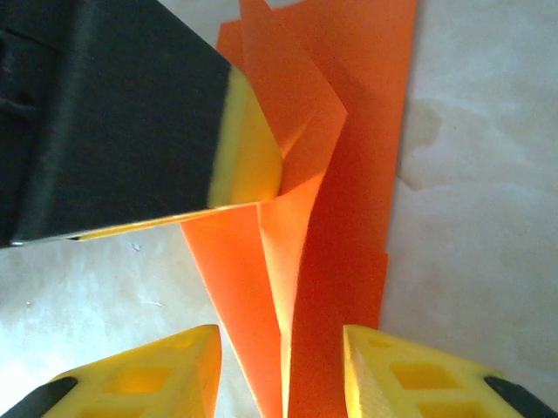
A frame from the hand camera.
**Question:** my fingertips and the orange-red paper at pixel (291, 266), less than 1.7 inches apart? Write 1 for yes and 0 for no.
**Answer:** 1

